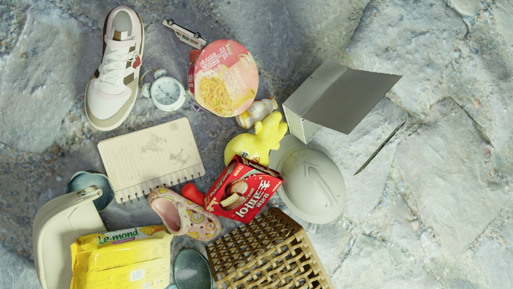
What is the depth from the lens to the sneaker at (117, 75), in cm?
83.3
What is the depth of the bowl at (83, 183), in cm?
85.8
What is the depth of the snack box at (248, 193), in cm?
89.0
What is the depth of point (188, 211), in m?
0.846
